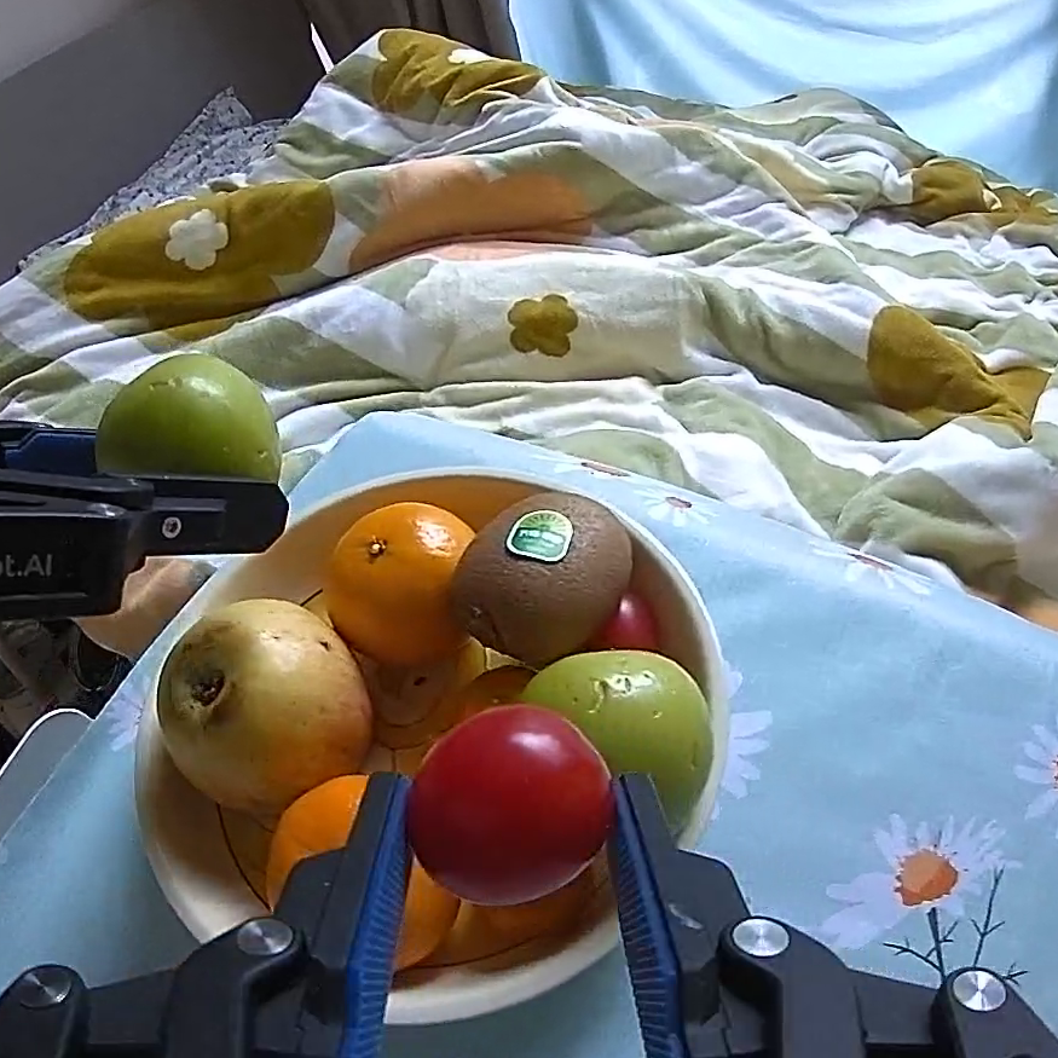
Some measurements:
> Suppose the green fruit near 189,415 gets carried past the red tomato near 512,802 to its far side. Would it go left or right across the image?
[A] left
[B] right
B
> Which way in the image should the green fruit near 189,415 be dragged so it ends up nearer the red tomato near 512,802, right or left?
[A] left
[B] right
B
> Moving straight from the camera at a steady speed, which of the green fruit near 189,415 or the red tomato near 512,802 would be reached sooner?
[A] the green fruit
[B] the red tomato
B
